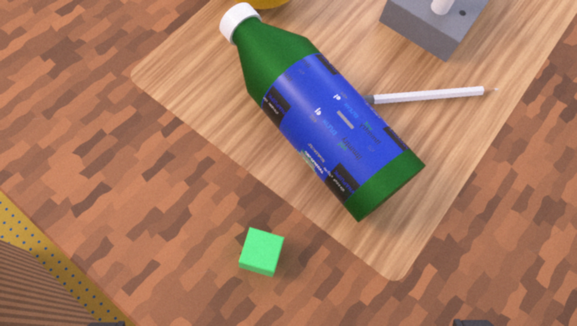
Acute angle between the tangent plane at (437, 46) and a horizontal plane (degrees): 90
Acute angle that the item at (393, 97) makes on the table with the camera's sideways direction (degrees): 8
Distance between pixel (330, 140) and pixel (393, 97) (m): 0.10
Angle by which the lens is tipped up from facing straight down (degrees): 22
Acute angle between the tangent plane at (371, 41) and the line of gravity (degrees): 90
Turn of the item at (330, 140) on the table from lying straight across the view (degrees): 51
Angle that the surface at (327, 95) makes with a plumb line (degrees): 88
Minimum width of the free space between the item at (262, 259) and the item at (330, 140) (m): 0.04
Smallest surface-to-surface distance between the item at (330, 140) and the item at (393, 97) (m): 0.02
